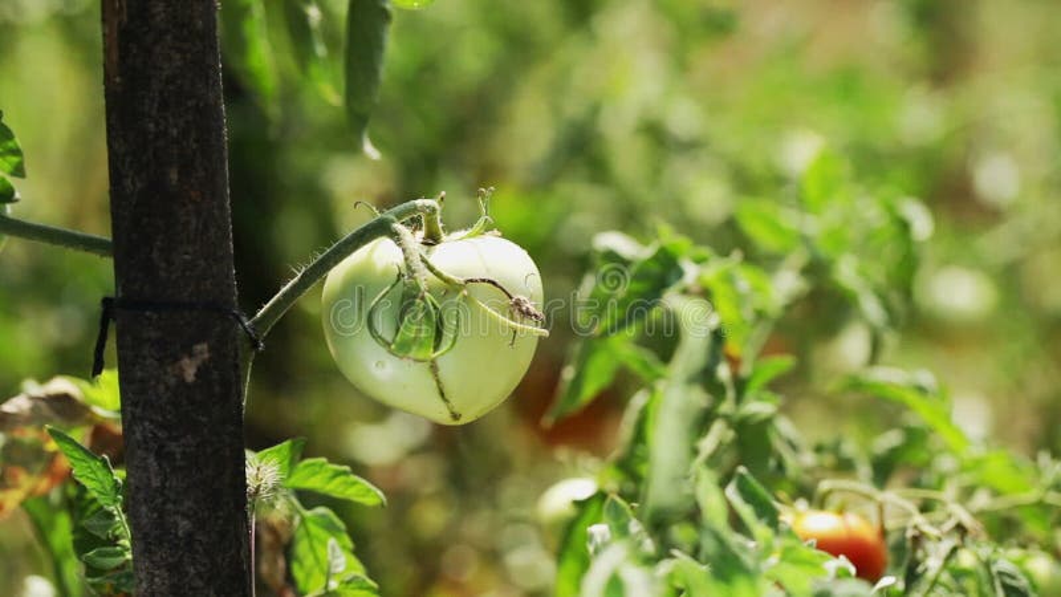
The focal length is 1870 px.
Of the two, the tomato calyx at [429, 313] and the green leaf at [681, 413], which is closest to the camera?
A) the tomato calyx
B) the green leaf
A) the tomato calyx
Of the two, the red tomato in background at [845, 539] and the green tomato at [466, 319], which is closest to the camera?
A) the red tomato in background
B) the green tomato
B) the green tomato
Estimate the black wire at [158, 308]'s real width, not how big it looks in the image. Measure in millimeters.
3 millimeters.
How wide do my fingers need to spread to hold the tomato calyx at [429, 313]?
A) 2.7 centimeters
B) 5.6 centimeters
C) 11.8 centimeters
B) 5.6 centimeters
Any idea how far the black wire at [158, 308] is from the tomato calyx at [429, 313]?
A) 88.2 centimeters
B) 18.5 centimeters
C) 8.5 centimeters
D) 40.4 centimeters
C) 8.5 centimeters
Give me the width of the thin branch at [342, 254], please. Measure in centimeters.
0.6 centimeters.
